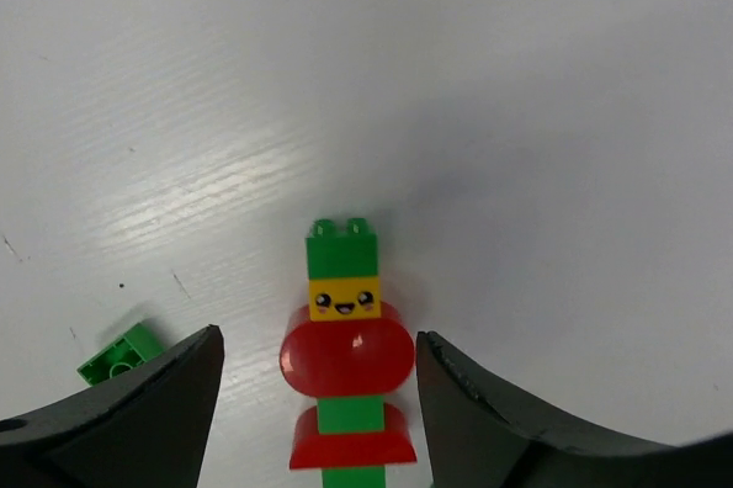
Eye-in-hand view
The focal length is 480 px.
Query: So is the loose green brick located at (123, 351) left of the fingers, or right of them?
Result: left
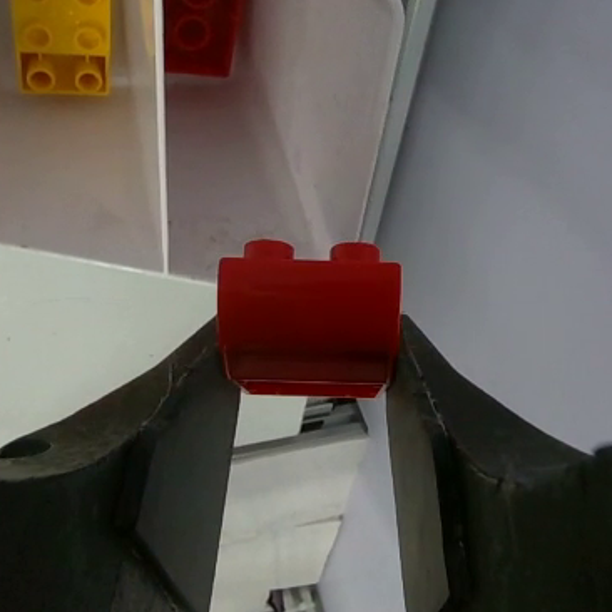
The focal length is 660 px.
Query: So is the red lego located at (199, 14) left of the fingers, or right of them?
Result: left
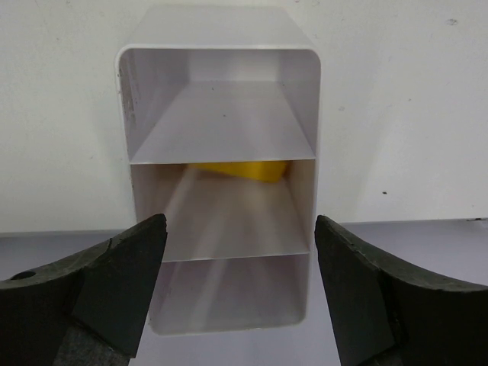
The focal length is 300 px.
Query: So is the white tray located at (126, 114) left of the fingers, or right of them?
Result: left
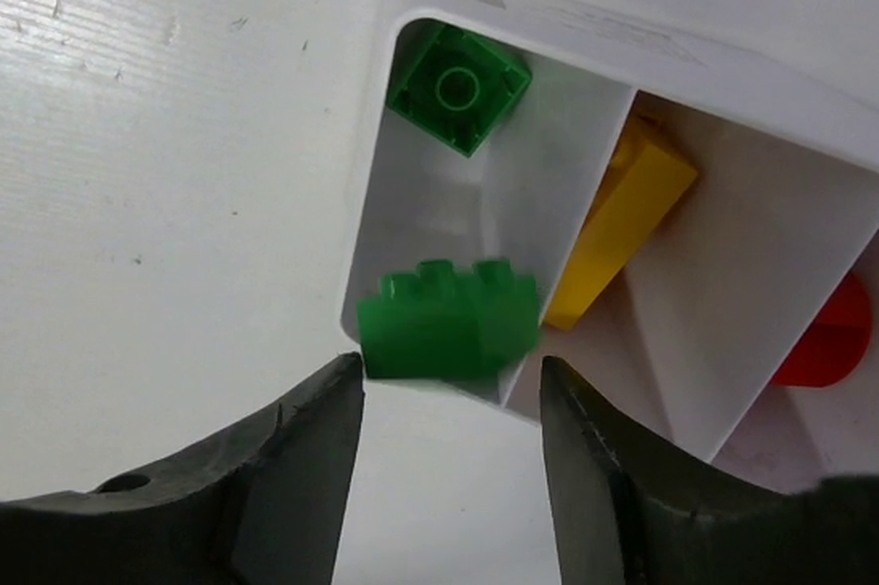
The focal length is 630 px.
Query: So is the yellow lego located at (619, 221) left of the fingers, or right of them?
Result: right
